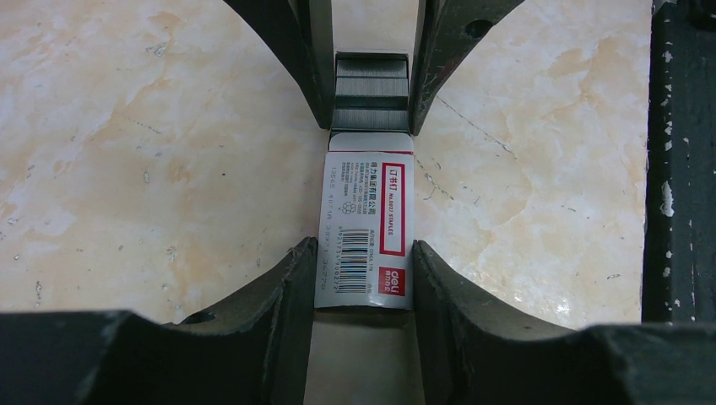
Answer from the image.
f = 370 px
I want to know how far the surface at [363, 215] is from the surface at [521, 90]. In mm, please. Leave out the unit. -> 105
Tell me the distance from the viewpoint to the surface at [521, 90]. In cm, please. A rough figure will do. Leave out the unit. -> 18
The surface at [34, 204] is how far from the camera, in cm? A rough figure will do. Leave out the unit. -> 15
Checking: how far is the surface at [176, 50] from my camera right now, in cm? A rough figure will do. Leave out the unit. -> 19
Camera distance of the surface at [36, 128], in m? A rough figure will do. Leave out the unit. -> 0.17
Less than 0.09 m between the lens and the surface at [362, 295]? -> No
